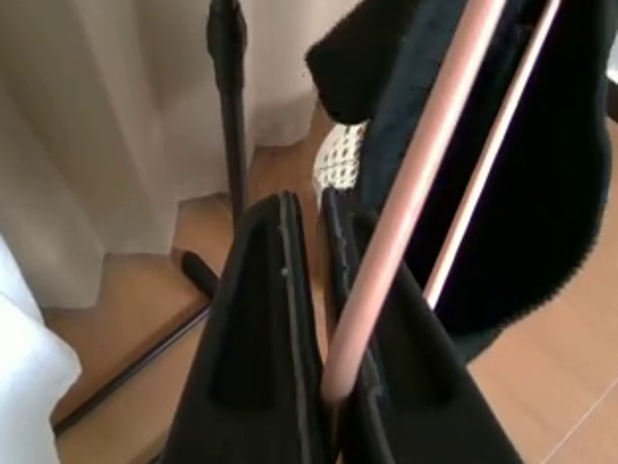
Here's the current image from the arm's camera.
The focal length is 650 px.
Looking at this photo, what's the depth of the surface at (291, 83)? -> about 120.6 cm
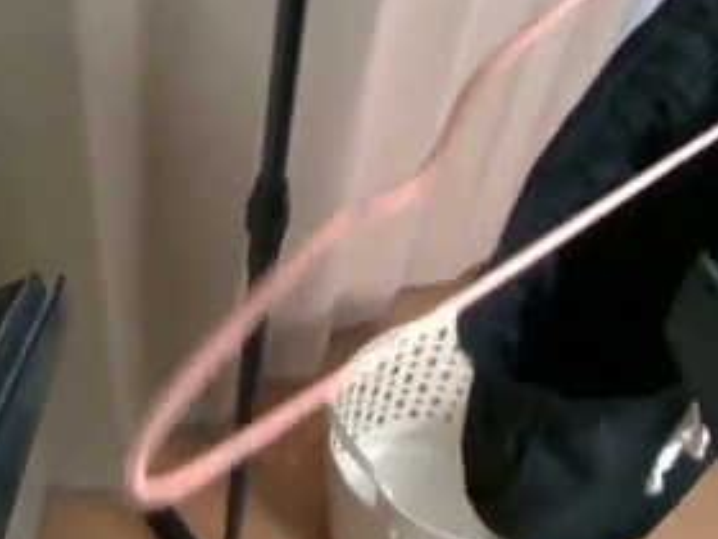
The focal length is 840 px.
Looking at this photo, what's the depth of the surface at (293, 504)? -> about 138.6 cm
